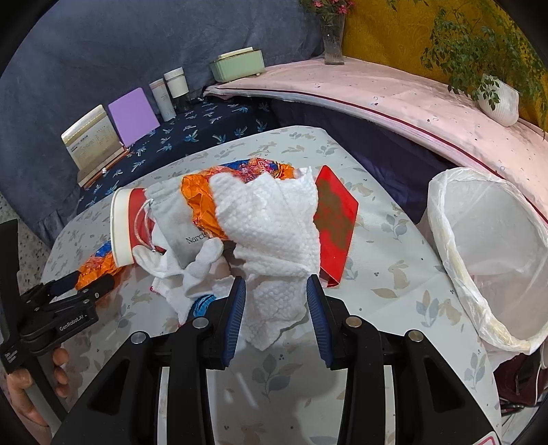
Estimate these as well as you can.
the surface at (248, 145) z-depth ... 12.9 in
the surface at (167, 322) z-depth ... 6.1 in
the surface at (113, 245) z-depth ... 6.3 in
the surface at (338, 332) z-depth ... 2.9 in
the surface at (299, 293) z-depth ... 4.9 in
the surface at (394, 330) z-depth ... 4.8 in
